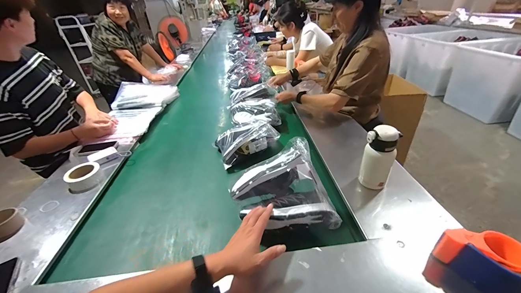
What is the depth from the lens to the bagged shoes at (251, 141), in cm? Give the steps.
Edge pixels: (223, 162), (279, 132)
Real size across the view ≈ 26.3 cm
Apparent size = √((279 − 223)² + (162 − 132)²) = 64 px
Focal length ≈ 220 px
Depth = focal length × real size / apparent size = 220 × 26.3 / 64 = 90.4 cm
